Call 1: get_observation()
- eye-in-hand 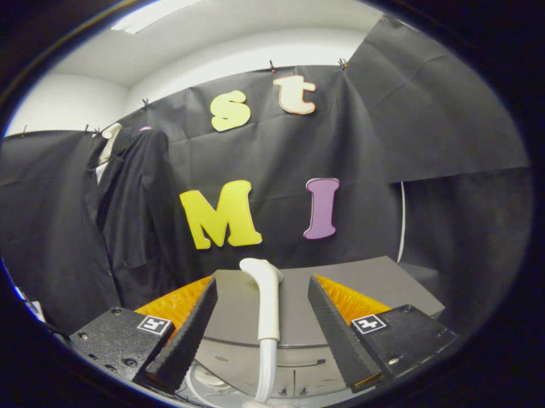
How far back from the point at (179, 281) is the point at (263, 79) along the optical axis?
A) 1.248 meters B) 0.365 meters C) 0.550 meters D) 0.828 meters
B

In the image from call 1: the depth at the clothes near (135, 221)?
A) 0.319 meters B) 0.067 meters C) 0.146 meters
A

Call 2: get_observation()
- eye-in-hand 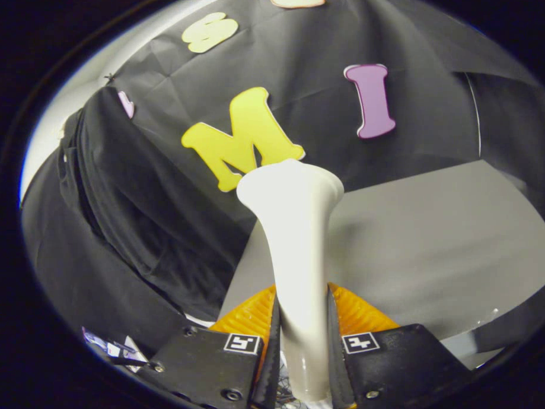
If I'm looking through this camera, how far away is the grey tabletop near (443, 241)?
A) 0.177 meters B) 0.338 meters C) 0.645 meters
A

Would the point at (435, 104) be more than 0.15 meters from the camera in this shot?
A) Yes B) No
A

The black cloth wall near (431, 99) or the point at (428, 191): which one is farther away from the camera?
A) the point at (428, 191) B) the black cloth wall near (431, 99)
B

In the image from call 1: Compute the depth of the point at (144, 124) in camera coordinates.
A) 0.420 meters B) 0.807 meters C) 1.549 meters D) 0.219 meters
B

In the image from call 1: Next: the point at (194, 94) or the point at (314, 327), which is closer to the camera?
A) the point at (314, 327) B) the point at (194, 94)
A

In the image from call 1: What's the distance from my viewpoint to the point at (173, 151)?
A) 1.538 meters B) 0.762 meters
B

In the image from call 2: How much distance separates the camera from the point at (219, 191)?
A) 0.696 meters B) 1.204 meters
A

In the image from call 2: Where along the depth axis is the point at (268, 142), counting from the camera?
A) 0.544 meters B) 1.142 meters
A

